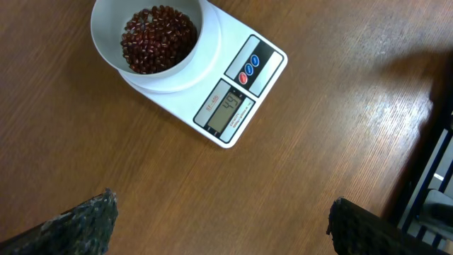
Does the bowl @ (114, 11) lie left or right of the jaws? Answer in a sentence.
It's left for the bowl.
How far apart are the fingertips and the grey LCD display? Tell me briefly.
My estimate: 213 mm.
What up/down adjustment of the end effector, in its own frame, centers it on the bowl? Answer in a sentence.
Jog 77 mm up.
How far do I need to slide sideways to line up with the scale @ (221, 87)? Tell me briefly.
Looks like 7 mm to the left.
